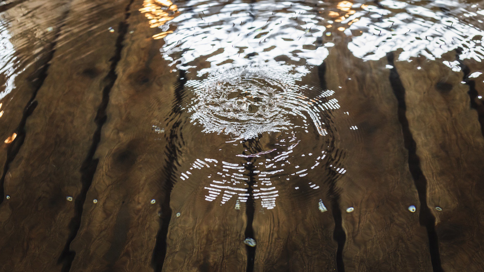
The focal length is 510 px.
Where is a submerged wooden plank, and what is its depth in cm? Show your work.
Pixel: (373, 169)
Edges: (344, 38), (392, 270)
Apparent size = √((392 - 344)² + (270 - 38)²) = 237 px
Real size ≈ 43.0 cm
Distance = focal length × real size / apparent size = 510 × 43.0 / 237 = 92.5 cm
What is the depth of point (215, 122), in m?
1.01
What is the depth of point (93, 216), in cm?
87.9
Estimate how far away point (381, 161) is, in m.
0.94
